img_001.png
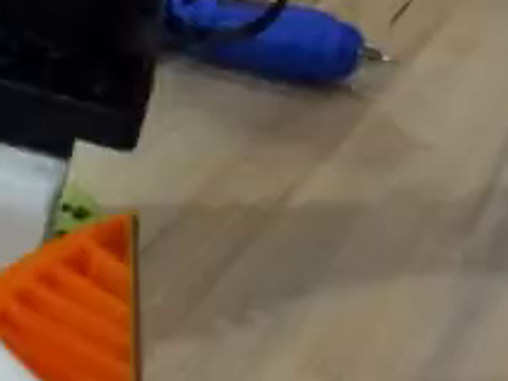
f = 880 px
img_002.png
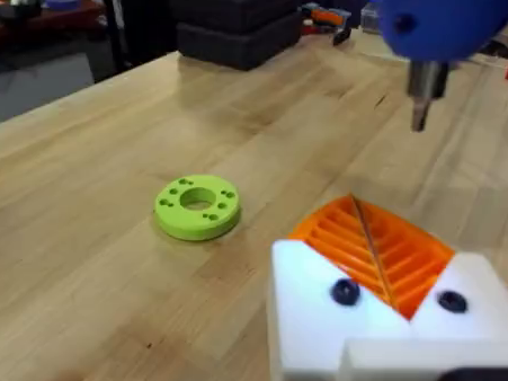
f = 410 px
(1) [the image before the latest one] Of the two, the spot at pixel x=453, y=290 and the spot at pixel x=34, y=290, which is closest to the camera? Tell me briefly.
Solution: The spot at pixel x=34, y=290 is the nearer one.
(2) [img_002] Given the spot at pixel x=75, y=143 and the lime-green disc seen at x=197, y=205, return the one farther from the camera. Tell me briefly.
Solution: The spot at pixel x=75, y=143, it's more distant.
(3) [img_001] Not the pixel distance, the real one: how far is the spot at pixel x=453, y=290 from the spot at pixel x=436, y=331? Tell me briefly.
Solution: approx 3 cm
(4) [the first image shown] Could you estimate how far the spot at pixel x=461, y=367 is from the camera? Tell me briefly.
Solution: Looks like 40 cm.
